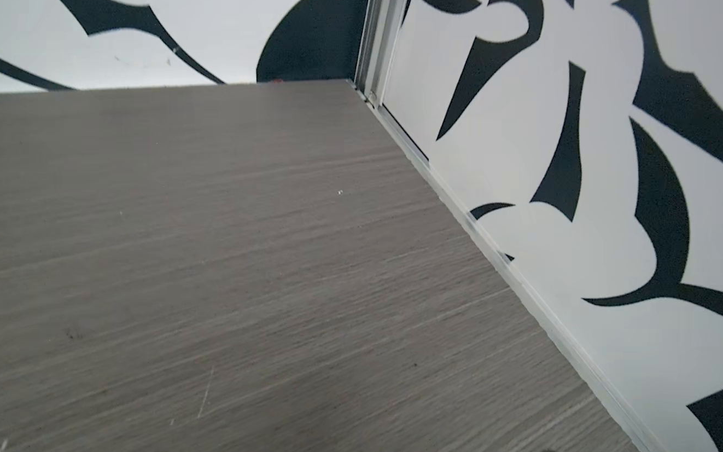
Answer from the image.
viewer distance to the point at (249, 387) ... 0.207 m
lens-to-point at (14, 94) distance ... 0.355 m
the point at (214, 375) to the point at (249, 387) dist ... 0.021 m
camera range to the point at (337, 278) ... 0.277 m
